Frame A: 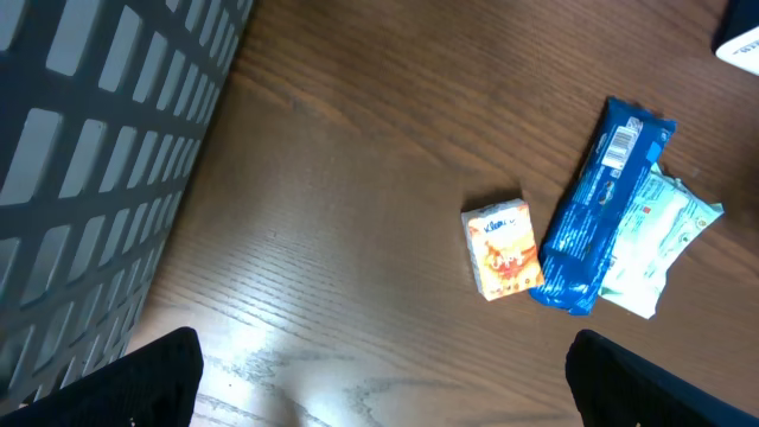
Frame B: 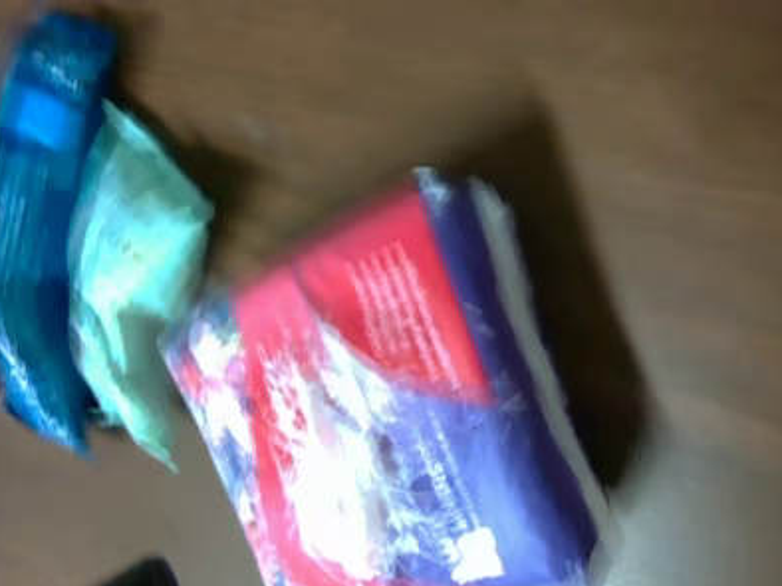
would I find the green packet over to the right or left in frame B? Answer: left
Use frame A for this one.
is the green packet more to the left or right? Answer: right
